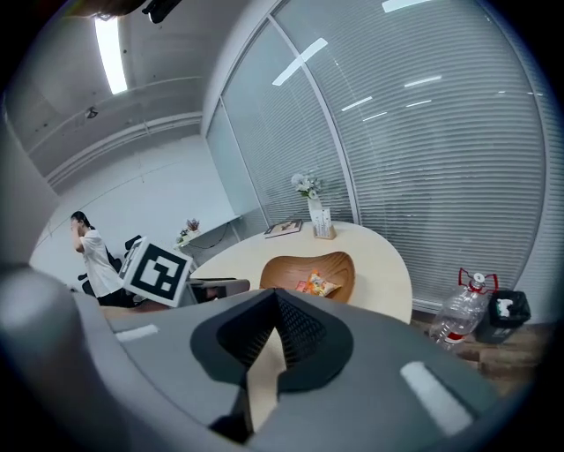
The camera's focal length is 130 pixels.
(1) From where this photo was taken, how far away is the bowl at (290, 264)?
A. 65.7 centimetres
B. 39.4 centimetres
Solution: B. 39.4 centimetres
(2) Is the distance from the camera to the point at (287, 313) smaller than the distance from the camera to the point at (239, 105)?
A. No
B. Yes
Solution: B. Yes
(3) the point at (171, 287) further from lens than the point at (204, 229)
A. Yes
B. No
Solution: B. No
